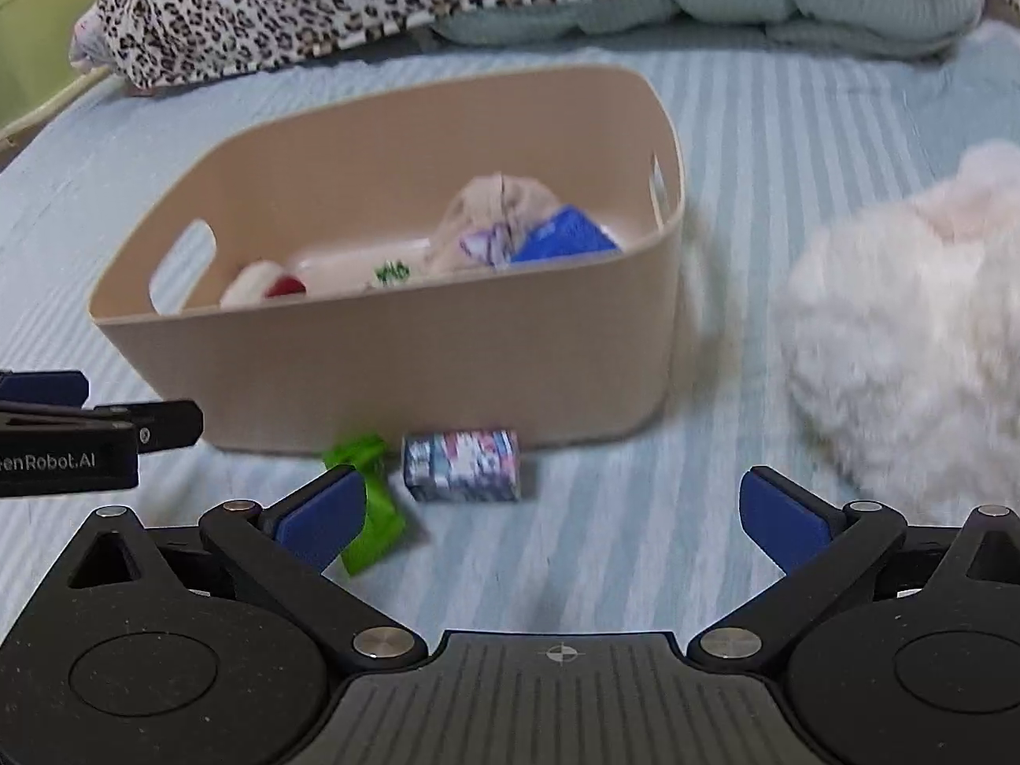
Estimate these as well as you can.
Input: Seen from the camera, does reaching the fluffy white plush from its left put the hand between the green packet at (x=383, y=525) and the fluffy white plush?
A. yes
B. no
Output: A
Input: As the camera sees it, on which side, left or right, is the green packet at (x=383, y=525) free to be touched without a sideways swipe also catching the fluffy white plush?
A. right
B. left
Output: B
